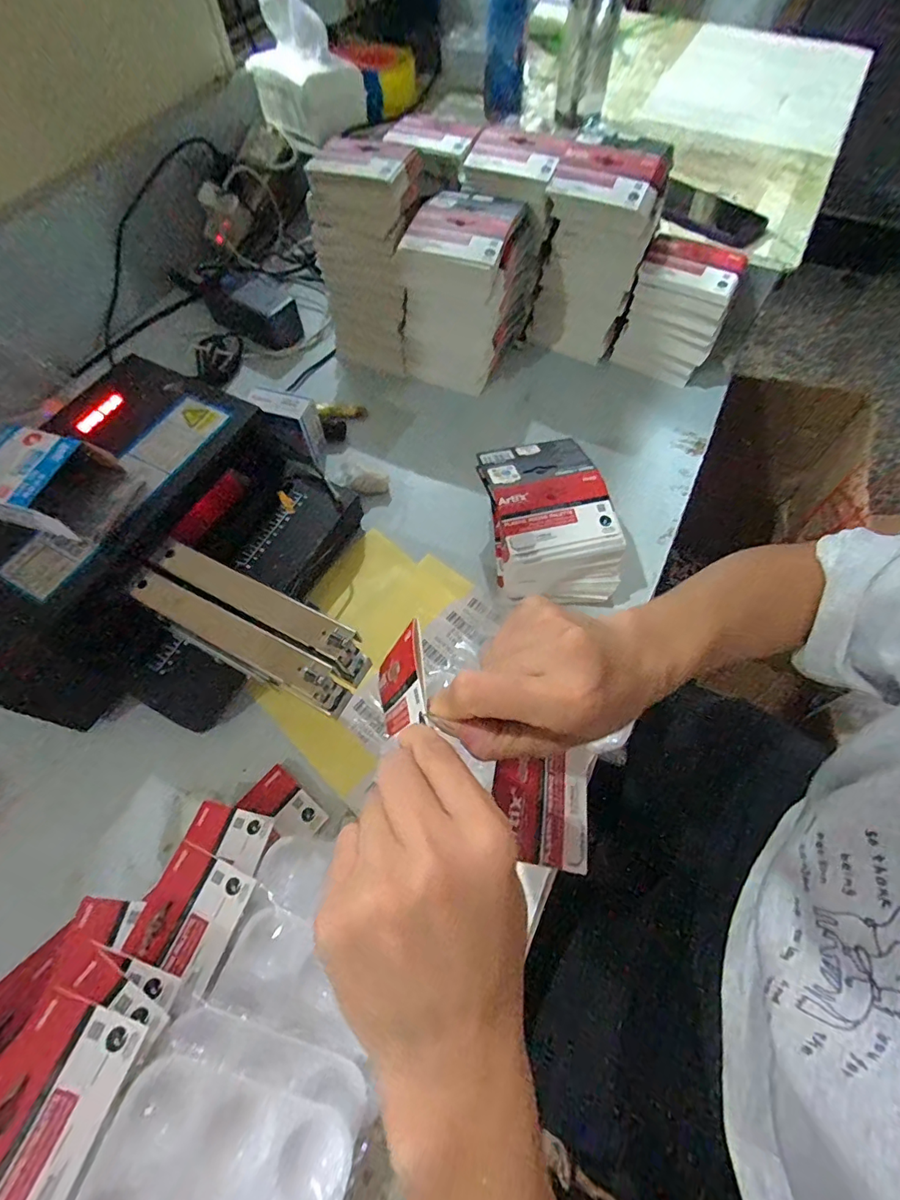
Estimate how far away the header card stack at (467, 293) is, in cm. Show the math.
Endpoints: (467, 193), (467, 395)
Physical span ~ 23.6 cm
Span in pixels = 395 - 193 = 202 px
Focal length ~ 490 px
Depth = focal length * physical span / span in pixels = 490 * 23.6 / 202 = 57.2 cm
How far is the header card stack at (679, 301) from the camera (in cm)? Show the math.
Endpoints: (704, 241), (652, 379)
Physical span ~ 18.0 cm
Span in pixels = sqrt((704 - 652)**2 + (379 - 241)**2) = 147 px
Depth = focal length * physical span / span in pixels = 490 * 18.0 / 147 = 60.0 cm
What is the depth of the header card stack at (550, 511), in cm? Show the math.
Endpoints: (559, 438), (559, 603)
Physical span ~ 16.0 cm
Span in pixels = 603 - 438 = 165 px
Depth = focal length * physical span / span in pixels = 490 * 16.0 / 165 = 47.5 cm
